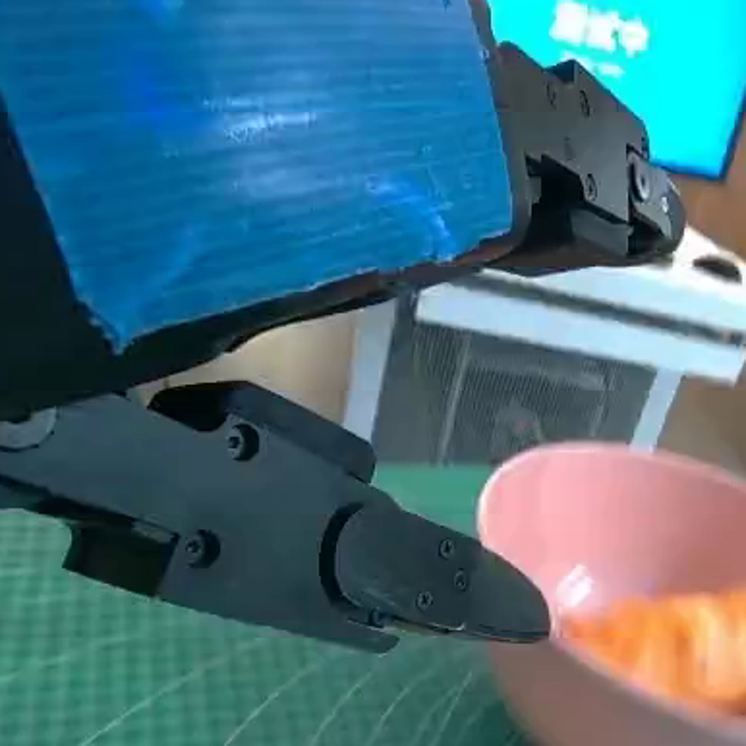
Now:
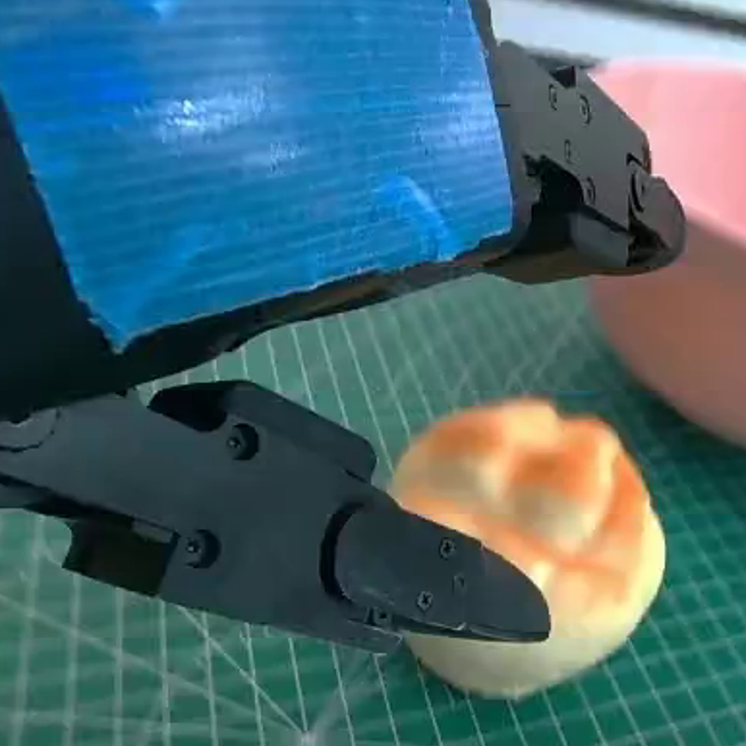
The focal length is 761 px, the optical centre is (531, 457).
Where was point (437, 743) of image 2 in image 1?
out of view
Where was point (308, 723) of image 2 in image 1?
out of view
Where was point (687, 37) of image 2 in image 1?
[598, 323]
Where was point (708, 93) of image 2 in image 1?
[594, 475]
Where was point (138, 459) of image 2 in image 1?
on the gripper
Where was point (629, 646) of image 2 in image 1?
out of view
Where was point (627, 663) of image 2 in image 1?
out of view
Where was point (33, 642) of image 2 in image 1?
out of view
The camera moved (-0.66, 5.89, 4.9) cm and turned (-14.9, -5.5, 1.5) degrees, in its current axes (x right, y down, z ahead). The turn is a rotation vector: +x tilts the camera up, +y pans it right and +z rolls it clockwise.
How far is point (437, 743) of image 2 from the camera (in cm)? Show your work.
Same point in image 1: out of view, so can't triangulate
Depth by eye ≈ 17.6 cm
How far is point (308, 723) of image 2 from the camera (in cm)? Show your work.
Same point in image 1: out of view, so can't triangulate
Depth by eye ≈ 17.3 cm
